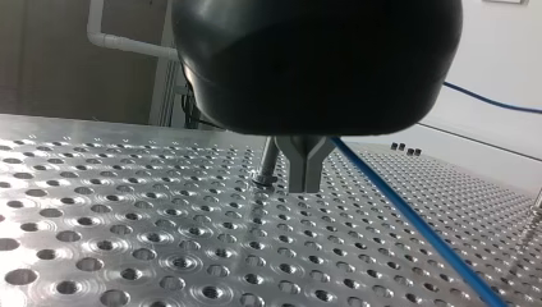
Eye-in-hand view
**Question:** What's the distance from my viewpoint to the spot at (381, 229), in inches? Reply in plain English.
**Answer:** The range from the camera to the spot at (381, 229) is 9.5 in.

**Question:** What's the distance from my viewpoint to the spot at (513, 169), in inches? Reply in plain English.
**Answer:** The range from the camera to the spot at (513, 169) is 38.1 in.

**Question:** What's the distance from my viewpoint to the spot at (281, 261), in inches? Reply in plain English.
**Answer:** The range from the camera to the spot at (281, 261) is 6.7 in.

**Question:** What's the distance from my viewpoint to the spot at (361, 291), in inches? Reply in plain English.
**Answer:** The range from the camera to the spot at (361, 291) is 6.4 in.

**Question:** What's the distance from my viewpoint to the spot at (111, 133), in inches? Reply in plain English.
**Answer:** The range from the camera to the spot at (111, 133) is 11.3 in.

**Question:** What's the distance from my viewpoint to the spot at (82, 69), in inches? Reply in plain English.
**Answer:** The range from the camera to the spot at (82, 69) is 88.1 in.

